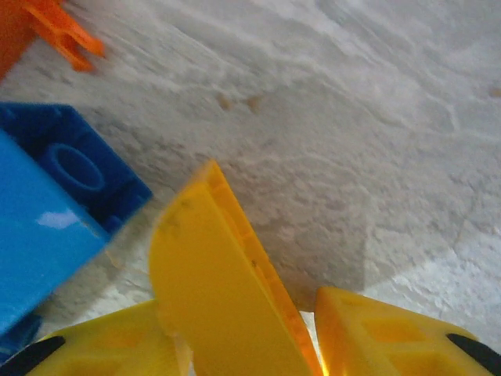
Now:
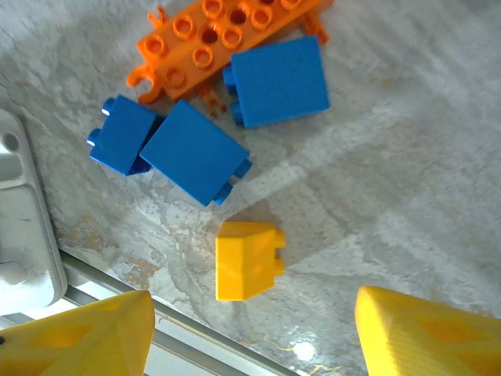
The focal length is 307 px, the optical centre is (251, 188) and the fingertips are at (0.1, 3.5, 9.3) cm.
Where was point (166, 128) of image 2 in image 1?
out of view
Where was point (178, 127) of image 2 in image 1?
out of view
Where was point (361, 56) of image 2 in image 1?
[189, 63]
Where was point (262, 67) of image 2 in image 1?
out of view
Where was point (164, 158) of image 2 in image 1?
out of view
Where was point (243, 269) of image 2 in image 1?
out of view
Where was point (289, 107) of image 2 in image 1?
out of view
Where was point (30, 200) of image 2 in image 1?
out of view
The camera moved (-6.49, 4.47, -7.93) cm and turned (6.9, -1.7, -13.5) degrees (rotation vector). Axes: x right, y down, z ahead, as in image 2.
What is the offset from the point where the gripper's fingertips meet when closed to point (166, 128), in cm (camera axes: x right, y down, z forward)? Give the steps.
Match in image 1: out of view, so can't triangulate
Depth by eye ≈ 13.5 cm
Right of the camera = (x − centre x) × depth ÷ focal length = (166 − 251) × 13.5 ÷ 307 = -3.7 cm
Down from the camera = (y − centre y) × depth ÷ focal length = (128 − 188) × 13.5 ÷ 307 = -2.6 cm
From the fingertips = (right, down, depth) − fingertips = (-3.7, -2.6, 13.5) − (0.1, 3.5, 9.3) = (-3.8, -6.1, 4.2) cm
Would the fingertips close on that exact spot? no
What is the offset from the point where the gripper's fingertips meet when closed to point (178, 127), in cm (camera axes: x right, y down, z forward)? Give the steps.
Match in image 1: out of view, so can't triangulate
Depth by eye ≈ 13.5 cm
Right of the camera = (x − centre x) × depth ÷ focal length = (178 − 251) × 13.5 ÷ 307 = -3.2 cm
Down from the camera = (y − centre y) × depth ÷ focal length = (127 − 188) × 13.5 ÷ 307 = -2.7 cm
From the fingertips = (right, down, depth) − fingertips = (-3.2, -2.7, 13.5) − (0.1, 3.5, 9.3) = (-3.3, -6.2, 4.2) cm
Would the fingertips close on that exact spot? no
